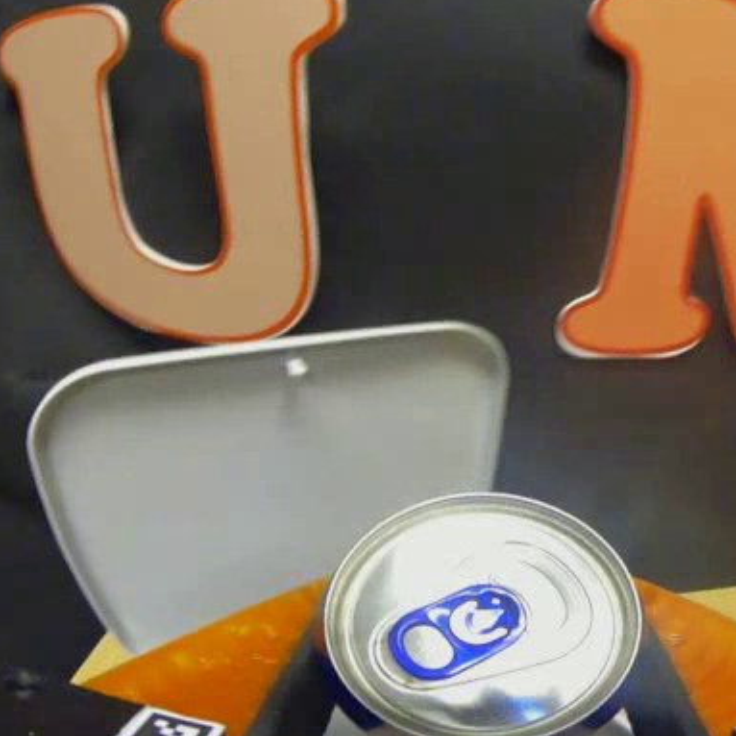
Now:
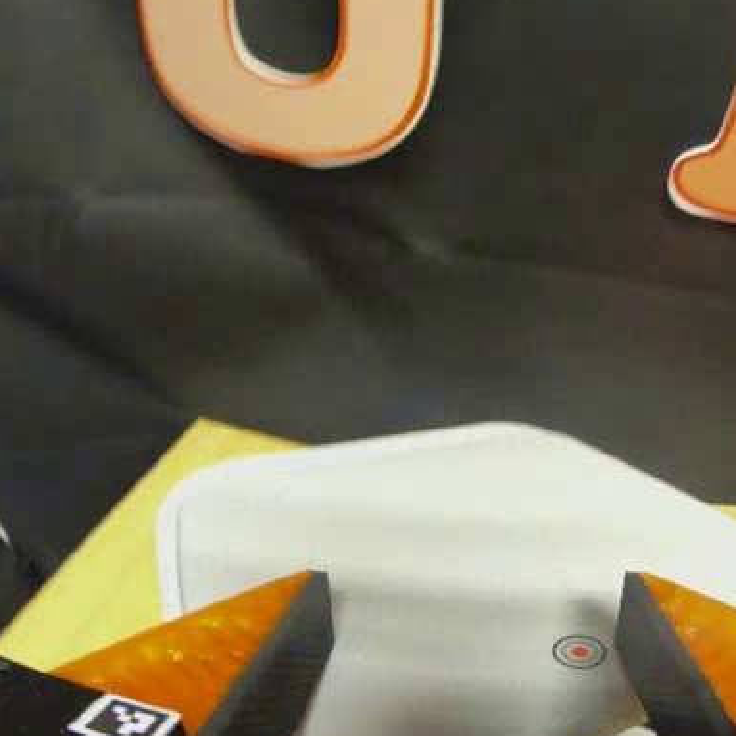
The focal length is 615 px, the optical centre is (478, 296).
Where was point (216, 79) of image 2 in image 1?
[117, 266]
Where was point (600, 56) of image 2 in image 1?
[474, 216]
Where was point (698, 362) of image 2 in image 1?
[619, 481]
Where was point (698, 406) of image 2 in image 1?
[628, 519]
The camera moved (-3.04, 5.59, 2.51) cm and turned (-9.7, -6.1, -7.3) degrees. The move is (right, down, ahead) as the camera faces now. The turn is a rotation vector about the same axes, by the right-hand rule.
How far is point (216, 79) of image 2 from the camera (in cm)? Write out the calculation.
In image 1: (117, 266)
Lens distortion: too large to triangulate
Estimated depth ≈ 44.4 cm
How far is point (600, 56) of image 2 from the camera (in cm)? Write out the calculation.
In image 1: (474, 216)
Lens distortion: too large to triangulate
Estimated depth ≈ 40.5 cm
